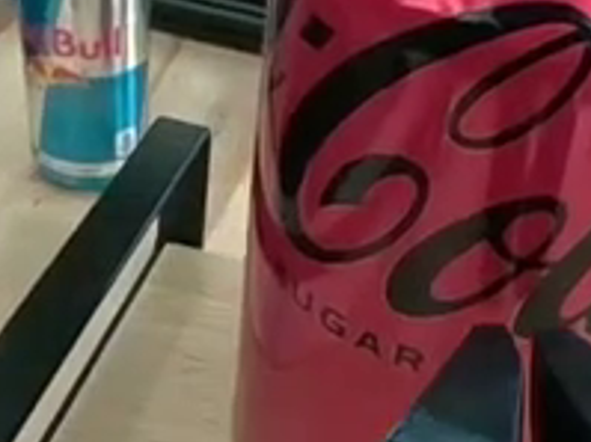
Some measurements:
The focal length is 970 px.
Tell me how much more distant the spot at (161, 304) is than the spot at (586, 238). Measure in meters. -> 0.098 m
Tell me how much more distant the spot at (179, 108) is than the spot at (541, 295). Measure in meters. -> 0.408 m
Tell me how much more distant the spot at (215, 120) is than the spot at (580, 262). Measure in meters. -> 0.407 m
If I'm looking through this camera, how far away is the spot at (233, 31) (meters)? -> 0.578 m
